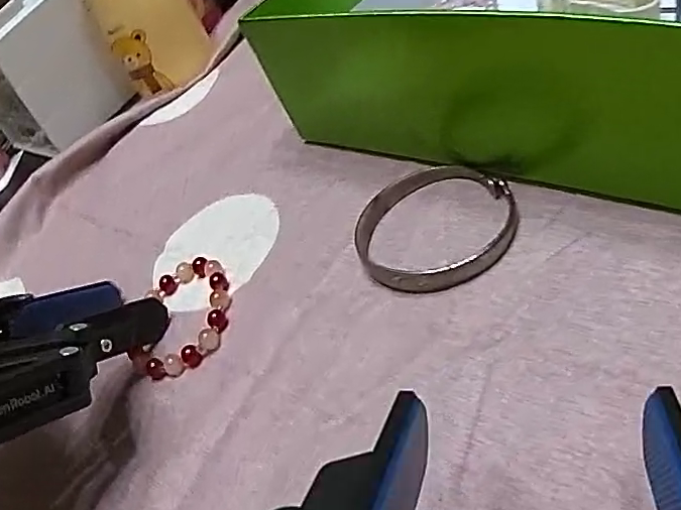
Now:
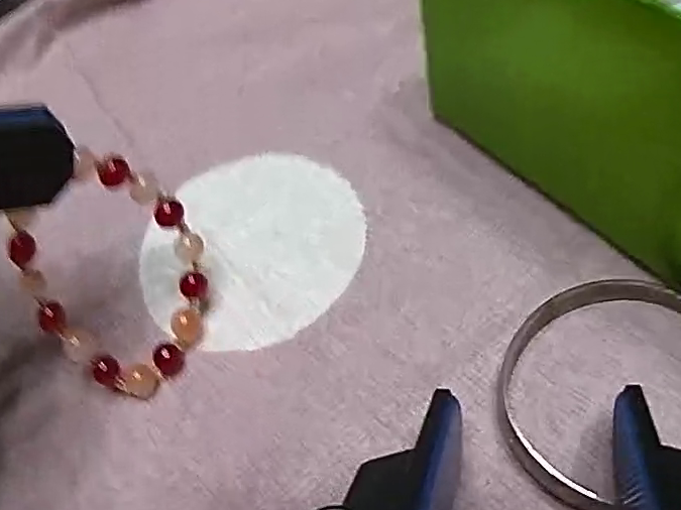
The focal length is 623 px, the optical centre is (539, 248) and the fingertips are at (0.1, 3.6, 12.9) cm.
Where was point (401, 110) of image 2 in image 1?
[285, 148]
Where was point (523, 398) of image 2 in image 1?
[375, 253]
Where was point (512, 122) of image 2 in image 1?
[349, 125]
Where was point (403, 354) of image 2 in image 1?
[308, 261]
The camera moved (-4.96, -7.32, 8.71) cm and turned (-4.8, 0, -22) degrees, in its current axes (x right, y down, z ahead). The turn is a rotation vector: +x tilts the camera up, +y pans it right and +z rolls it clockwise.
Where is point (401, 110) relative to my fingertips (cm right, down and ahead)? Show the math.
Same point in image 1: (285, 148)
Lens distortion: too large to triangulate
Depth by eye ≈ 19.8 cm
Right of the camera ≈ -4.6 cm
Down from the camera ≈ -4.6 cm
Offset = (right, down, depth) − fingertips = (-4.6, -4.6, 19.8) − (0.1, 3.6, 12.9) = (-4.7, -8.2, 6.9) cm
Would closing now pinch that exact spot? no
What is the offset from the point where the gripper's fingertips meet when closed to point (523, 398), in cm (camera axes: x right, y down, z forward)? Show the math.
Same point in image 1: (375, 253)
Lens distortion: small
Without the rotation = (375, 253) rotated by (4.8, 0, 22) degrees = (394, 140)
Shift in y = 140 − 398 = -258 px
Pixels from centre = 140 − 248 = -108 px
Depth = (focal length × move down − pixels from centre × move ahead) / shift = (623 × (-7.32) − (-108) × 8.71) / (-258) = (-4560.36 − (-940.68)) / (-258) = -3619.68 / (-258) = 14.0 cm
Right of the camera = (x − centre x) × depth / focal length = (523 − 539) × 14.0 / 623 = -0.4 cm
Down from the camera = (y − centre y) × depth / focal length = (398 − 248) × 14.0 / 623 = 3.4 cm
Offset = (right, down, depth) − fingertips = (-0.4, 3.4, 14.0) − (0.1, 3.6, 12.9) = (-0.5, -0.2, 1.1) cm
Would closing now pinch that exact spot? maybe
